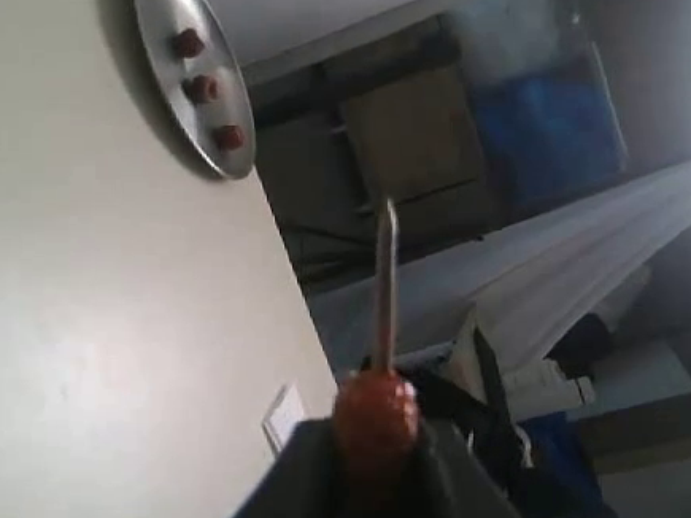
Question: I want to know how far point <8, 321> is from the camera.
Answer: Around 38.7 cm.

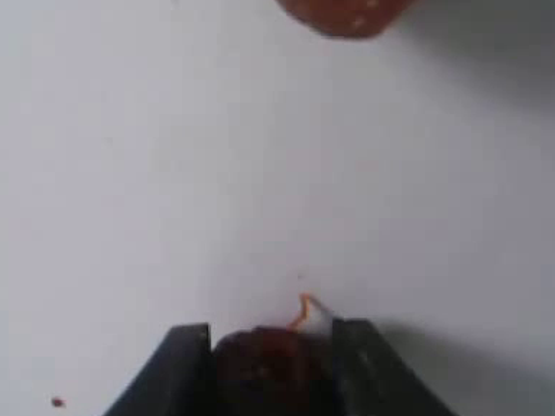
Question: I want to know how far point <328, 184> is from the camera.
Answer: Around 11.9 cm.

